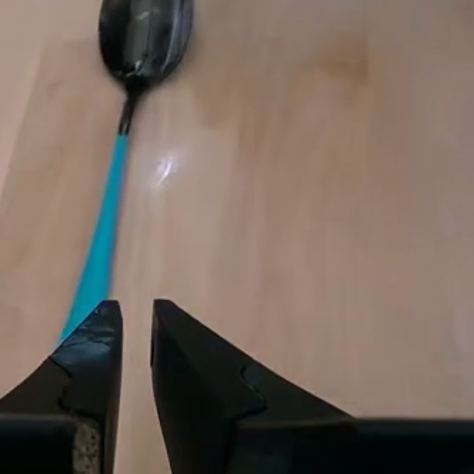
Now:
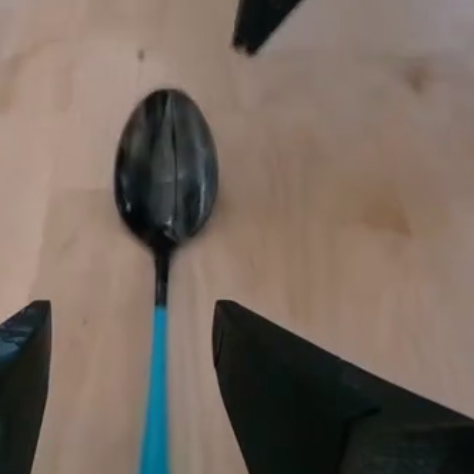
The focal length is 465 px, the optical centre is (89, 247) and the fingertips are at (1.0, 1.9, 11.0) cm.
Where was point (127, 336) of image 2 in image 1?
[92, 163]
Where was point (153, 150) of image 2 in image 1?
out of view
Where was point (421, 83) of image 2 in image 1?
out of view
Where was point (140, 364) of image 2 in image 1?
[100, 185]
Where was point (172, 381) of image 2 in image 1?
[123, 199]
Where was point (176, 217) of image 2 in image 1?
[147, 54]
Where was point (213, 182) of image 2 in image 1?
[188, 23]
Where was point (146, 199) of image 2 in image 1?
[123, 39]
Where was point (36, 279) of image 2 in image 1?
[24, 121]
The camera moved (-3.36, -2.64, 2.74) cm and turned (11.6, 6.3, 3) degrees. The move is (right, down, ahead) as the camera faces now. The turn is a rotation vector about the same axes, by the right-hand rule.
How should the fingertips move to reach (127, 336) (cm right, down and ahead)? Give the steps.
Same point in image 1: (92, 163)
Lens distortion: small
Corrected for the turn = (92, 163) rotated by (-11.6, -6.3, -3) degrees = (39, 259)
Shift in x = 39 - 127 = -88 px
Pixels from centre = 39 - 89 = -50 px
Depth = (focal length × move right - pixels from centre × move ahead) / shift = (465 × (-3.36) - (-50) × 2.74) / (-88) = (-1562.4 - (-137)) / (-88) = -1425.4 / (-88) = 16.2 cm
Right of the camera = (x - centre x) × depth / focal length = (127 - 89) × 16.2 / 465 = 1.3 cm
Down from the camera = (y - centre y) × depth / focal length = (336 - 247) × 16.2 / 465 = 3.1 cm
From the fingertips = (right, down, depth) - fingertips = (1.3, 3.1, 16.2) - (1.0, 1.9, 11.0) = (0.3, 1.2, 5.2) cm
Between the fingers? no
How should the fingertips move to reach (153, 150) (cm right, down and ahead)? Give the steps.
Same point in image 1: out of view, so can't triangulate
Depth by eye ≈ 18.2 cm
Right of the camera = (x - centre x) × depth / focal length = (153 - 89) × 18.2 / 465 = 2.5 cm
Down from the camera = (y - centre y) × depth / focal length = (150 - 247) × 18.2 / 465 = -3.8 cm
From the fingertips = (right, down, depth) - fingertips = (2.5, -3.8, 18.2) - (1.0, 1.9, 11.0) = (1.5, -5.7, 7.2) cm
Between the fingers? no
